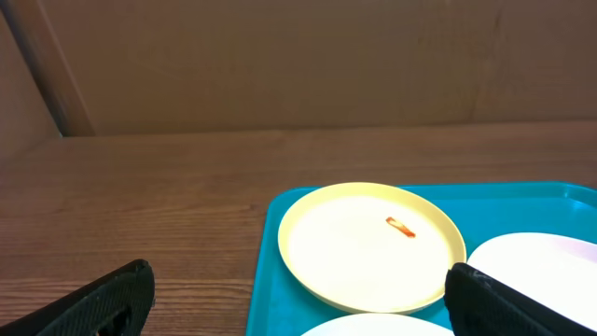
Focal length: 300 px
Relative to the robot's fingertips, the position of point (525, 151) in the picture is higher.
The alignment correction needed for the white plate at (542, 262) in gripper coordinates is 23.6 cm right and 13.8 cm down.
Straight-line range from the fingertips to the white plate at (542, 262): 31.2 cm.
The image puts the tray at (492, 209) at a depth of 37.1 cm.
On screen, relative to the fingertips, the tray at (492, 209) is higher.
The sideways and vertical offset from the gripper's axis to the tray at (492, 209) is 23.7 cm right and 13.6 cm down.
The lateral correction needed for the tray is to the right.
